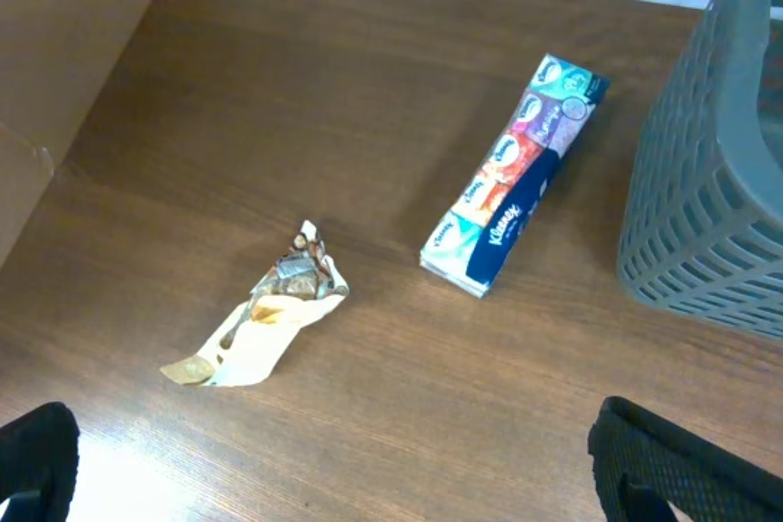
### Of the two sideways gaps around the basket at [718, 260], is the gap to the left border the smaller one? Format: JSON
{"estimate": "no"}

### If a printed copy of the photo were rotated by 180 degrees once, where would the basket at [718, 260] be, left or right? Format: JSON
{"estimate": "left"}

